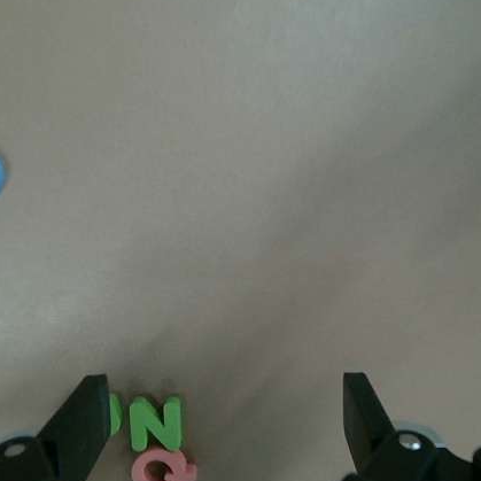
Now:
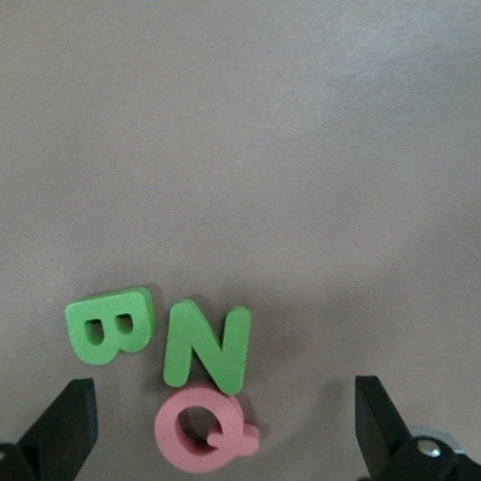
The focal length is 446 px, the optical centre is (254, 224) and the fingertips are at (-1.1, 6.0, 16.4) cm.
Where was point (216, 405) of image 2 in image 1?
[167, 458]
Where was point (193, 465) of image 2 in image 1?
out of view
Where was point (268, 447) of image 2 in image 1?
[203, 477]
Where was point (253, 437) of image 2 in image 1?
[192, 473]
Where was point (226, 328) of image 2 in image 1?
[165, 413]
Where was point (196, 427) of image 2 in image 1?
[156, 473]
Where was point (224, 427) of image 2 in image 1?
[173, 469]
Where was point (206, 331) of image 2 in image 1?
[153, 416]
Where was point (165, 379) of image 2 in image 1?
[133, 447]
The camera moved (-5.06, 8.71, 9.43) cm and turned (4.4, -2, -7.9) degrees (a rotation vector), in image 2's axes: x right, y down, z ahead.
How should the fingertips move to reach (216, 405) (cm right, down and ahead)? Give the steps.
In image 1: (167, 458)
Lens distortion: small
With the camera's turn undone = (167, 458) rotated by (-4.4, 2, 7.9) degrees = (145, 488)
Parallax in y = 488 - 405 = 83 px
Pixels from centre = 488 - 224 = 264 px
Depth = (focal length * move down - pixels from centre * move ahead) / parallax = (446 * 8.71 - 264 * 9.43) / 83 = (3884.66 - 2489.52) / 83 = 1395.14 / 83 = 16.8 cm
Right of the camera = (x - centre x) * depth / focal length = (216 - 254) * 16.8 / 446 = -1.4 cm
Down from the camera = (y - centre y) * depth / focal length = (405 - 224) * 16.8 / 446 = 6.8 cm
From the fingertips = (right, down, depth) - fingertips = (-1.4, 6.8, 16.8) - (-1.1, 6.0, 16.4) = (-0.3, 0.8, 0.4) cm
Between the fingers? yes
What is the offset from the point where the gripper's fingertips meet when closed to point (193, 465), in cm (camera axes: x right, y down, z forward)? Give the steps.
In image 1: out of view, so can't triangulate
Depth by eye: about 16.5 cm
Right of the camera = (x - centre x) * depth / focal length = (193 - 254) * 16.5 / 446 = -2.3 cm
Down from the camera = (y - centre y) * depth / focal length = (465 - 224) * 16.5 / 446 = 8.9 cm
From the fingertips = (right, down, depth) - fingertips = (-2.3, 8.9, 16.5) - (-1.1, 6.0, 16.4) = (-1.2, 2.9, 0.1) cm
Between the fingers? no
